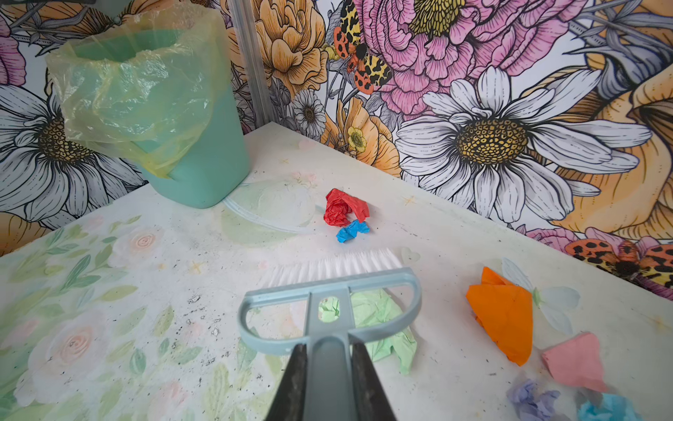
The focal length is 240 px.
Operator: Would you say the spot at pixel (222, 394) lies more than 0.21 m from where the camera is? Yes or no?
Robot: Yes.
